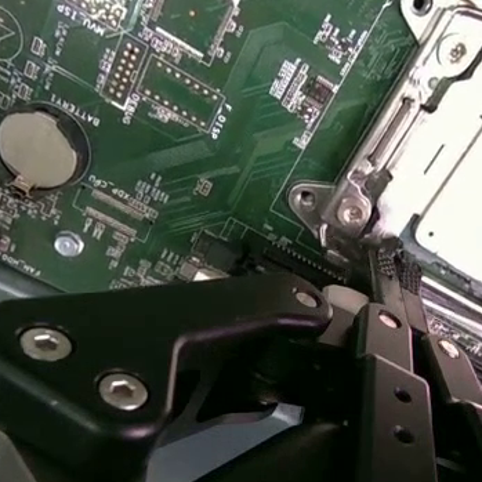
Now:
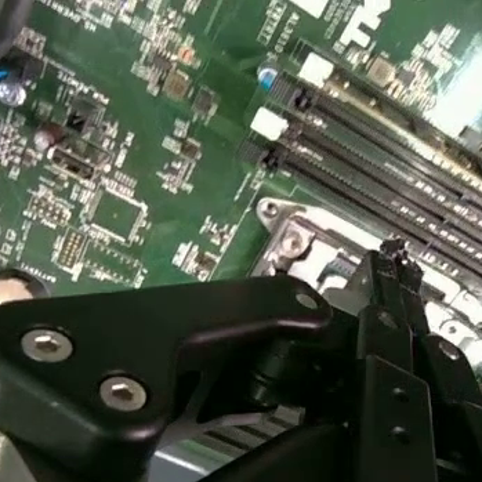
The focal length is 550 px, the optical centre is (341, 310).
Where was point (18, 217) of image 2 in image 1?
[50, 16]
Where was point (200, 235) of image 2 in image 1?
[315, 46]
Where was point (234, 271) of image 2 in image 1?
[356, 109]
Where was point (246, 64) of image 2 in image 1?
out of view
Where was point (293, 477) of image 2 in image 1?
on the gripper
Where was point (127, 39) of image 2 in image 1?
out of view
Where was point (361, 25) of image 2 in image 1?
out of view
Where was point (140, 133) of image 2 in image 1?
out of view
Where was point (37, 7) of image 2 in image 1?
out of view
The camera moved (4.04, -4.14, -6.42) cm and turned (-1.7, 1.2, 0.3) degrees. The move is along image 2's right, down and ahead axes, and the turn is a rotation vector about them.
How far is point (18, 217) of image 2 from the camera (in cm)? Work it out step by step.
Match in image 1: (50, 16)
Lens distortion: too large to triangulate
Depth ≈ 19.0 cm
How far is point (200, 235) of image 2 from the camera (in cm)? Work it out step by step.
Match in image 1: (315, 46)
Lens distortion: small
Without the rotation = (315, 46) rotated by (1.7, -1.2, -0.3) degrees = (302, 25)
Disparity in y = 25 - 235 = -210 px
Pixels from centre = 25 - 310 = -285 px
Depth = (focal length × move down - pixels from centre × move ahead) / disparity = (550 × (-4.14) - (-285) × (-6.42)) / (-210) = (-2277 - 1829.7) / (-210) = -4106.7 / (-210) = 19.6 cm
